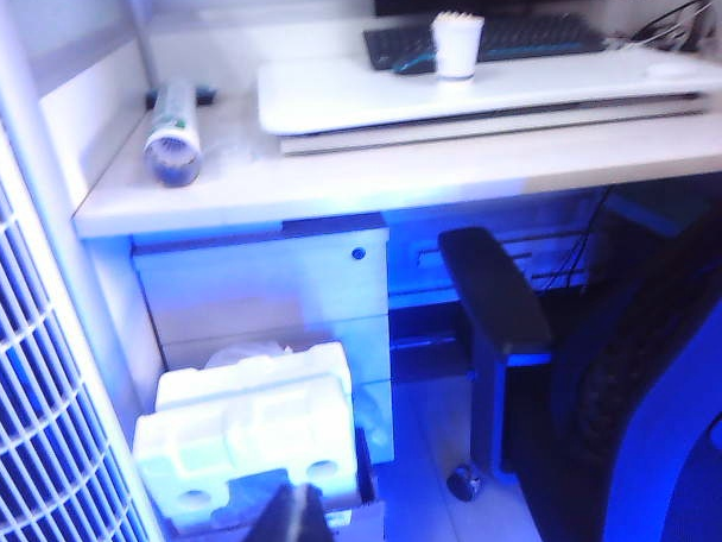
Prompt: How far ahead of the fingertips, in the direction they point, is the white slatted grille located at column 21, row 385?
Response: Around 207 millimeters forward.

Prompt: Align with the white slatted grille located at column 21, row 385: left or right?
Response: Left, judging by the image.

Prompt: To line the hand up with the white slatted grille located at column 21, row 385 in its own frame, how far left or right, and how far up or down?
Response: It's 207 millimeters left and 151 millimeters down in the gripper's frame.

